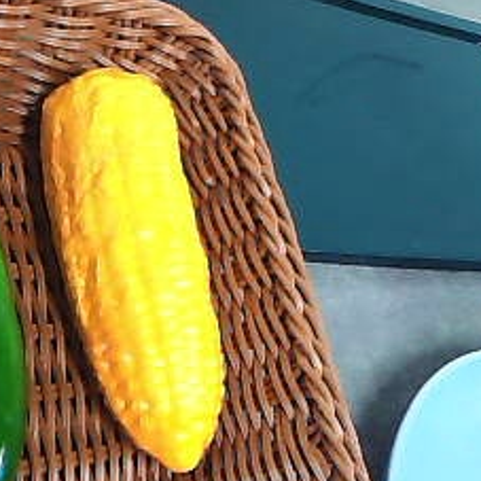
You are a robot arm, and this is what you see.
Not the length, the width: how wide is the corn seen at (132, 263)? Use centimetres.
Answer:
The corn seen at (132, 263): about 4.6 cm.
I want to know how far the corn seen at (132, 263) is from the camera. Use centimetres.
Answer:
I'd estimate 30.2 cm.
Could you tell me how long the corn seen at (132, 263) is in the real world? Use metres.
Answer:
It's about 0.137 m long.
